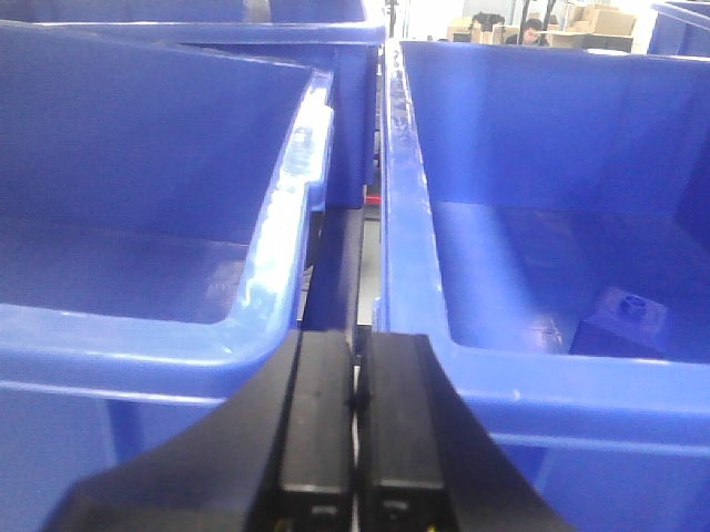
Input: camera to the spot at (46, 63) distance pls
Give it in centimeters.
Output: 42.7 cm.
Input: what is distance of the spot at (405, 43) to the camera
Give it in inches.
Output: Roughly 20.8 in.
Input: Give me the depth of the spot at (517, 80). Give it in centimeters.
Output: Looks like 53.5 cm.
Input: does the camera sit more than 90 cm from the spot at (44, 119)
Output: no
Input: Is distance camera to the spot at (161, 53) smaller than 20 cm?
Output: no
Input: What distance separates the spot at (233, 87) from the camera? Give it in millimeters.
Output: That's 431 mm.
